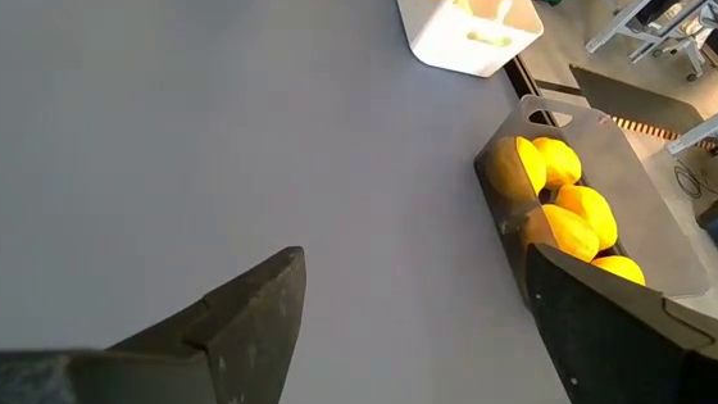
Is the camera more than 1.9 in away from the surface at (x=555, y=293)? (yes/no) Answer: Yes
Work out how far the surface at (x=637, y=127) is from the camera's viewpoint. Answer: 107.6 in
Distance between the surface at (x=344, y=346) and the surface at (x=637, y=127) please Answer: 124.6 in
How far does the camera sit from the surface at (x=126, y=252)? Answer: 10.0 in
Please tell me the depth of the surface at (x=510, y=399) as seen from the camera. Answer: 12.1 in
How far is the surface at (x=713, y=128) from where the picture was taken? Answer: 101.3 in
Order the surface at (x=650, y=280) and the surface at (x=344, y=346) by distance to the camera: which is closest? Answer: The surface at (x=344, y=346)
Can you measure the surface at (x=713, y=128) to the surface at (x=126, y=252)? Answer: 133.6 in
